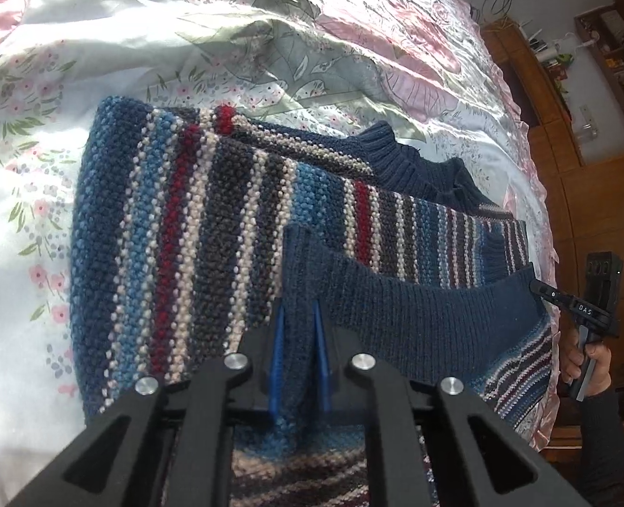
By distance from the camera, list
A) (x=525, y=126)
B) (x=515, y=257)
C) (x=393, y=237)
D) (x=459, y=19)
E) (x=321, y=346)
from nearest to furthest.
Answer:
1. (x=321, y=346)
2. (x=393, y=237)
3. (x=515, y=257)
4. (x=459, y=19)
5. (x=525, y=126)

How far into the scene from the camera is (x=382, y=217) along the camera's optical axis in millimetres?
183

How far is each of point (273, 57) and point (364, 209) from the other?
4.65 inches

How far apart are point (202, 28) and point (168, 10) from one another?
3.1 cm

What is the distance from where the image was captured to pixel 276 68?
164mm

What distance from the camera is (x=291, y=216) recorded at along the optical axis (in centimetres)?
14.5

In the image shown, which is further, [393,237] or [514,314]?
[514,314]

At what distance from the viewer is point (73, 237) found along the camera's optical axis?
81 millimetres

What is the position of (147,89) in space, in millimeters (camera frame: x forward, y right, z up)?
(113, -84, 83)

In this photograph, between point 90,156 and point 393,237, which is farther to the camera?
point 393,237

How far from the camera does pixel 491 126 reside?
371 mm

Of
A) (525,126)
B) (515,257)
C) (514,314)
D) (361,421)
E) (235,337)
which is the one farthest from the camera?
(525,126)

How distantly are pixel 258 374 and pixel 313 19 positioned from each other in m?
0.270

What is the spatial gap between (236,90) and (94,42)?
9.2 cm

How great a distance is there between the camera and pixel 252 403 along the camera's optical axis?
6.6 centimetres

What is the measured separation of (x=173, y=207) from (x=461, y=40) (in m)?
0.715

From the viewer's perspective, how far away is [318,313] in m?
0.112

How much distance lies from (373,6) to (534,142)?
5.348ft

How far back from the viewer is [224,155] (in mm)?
122

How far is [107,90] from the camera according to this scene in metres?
0.097

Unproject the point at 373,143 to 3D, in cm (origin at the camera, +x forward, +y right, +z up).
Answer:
(20.8, 4.8, 8.4)

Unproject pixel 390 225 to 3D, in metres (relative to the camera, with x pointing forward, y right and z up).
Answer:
(0.186, 0.052, 0.018)

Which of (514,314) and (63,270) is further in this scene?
(514,314)
